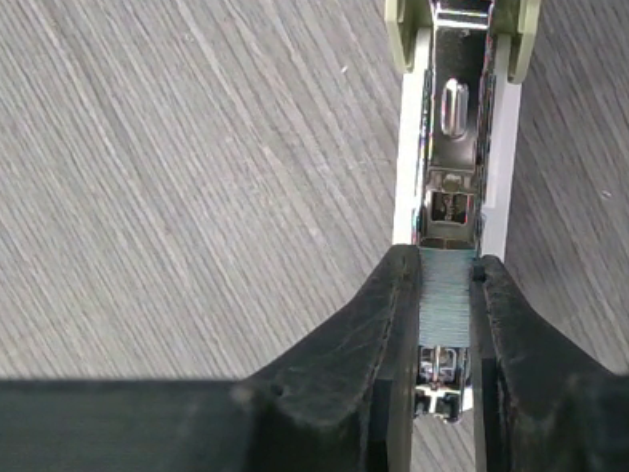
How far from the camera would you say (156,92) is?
0.197 m

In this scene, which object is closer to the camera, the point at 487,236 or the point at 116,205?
the point at 487,236

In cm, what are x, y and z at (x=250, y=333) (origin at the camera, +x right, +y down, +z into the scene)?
(-1.7, 2.8, 20.9)

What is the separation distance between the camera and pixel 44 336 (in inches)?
8.86

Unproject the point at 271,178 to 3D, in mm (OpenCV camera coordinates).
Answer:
(-11, -16, 196)

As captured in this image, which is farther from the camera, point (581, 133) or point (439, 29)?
point (581, 133)

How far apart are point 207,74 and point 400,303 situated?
108 millimetres

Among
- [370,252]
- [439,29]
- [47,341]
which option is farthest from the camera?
[47,341]

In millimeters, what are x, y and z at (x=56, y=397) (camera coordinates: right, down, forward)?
(-12, 8, 37)

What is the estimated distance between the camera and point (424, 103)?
150 millimetres

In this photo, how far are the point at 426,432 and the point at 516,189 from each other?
0.077 m

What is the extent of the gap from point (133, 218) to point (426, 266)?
9.5 centimetres

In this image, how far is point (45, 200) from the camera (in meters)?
0.213

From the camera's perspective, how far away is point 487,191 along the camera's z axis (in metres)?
0.151

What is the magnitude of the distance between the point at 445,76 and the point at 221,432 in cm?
11.2

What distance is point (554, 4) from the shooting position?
0.165 m

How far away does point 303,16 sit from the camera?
0.598 ft

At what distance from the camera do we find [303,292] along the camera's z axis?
0.663 ft

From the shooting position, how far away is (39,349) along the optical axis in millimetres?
226

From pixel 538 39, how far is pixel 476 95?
4.7cm

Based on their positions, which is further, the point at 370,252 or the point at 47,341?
the point at 47,341

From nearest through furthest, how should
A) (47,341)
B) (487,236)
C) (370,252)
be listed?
(487,236) → (370,252) → (47,341)
